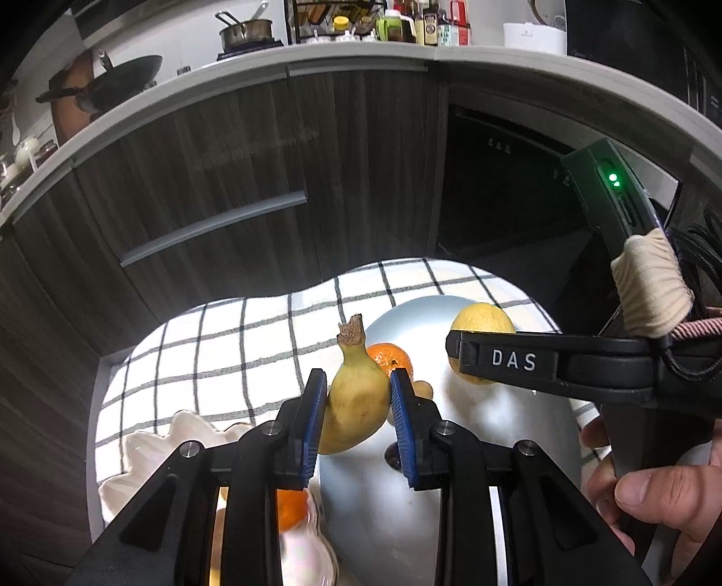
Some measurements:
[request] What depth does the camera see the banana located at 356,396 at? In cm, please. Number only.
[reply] 11.1
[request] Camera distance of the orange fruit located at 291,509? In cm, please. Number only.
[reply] 13.4
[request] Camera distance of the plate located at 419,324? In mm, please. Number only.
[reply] 285
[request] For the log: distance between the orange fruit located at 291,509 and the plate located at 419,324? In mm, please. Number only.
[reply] 212
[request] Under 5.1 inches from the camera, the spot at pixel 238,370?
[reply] no
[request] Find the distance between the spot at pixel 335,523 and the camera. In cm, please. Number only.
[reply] 15.6
